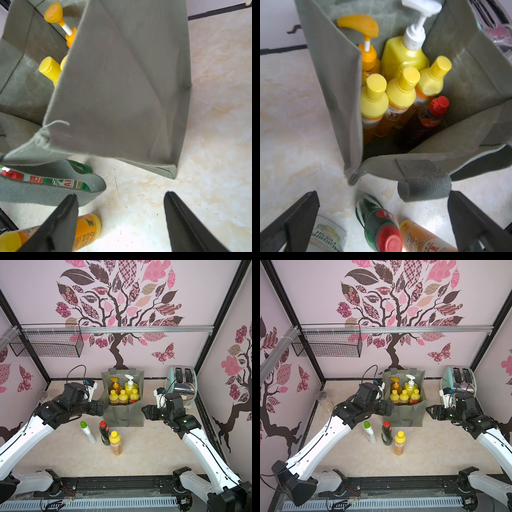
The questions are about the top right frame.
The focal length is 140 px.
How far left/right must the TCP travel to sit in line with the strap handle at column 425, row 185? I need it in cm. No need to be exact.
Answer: right: 4 cm
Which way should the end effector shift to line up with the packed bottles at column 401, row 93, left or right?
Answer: right
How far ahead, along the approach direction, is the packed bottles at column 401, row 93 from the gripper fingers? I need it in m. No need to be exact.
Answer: approx. 0.16 m
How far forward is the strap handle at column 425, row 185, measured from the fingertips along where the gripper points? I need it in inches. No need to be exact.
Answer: approx. 1 in
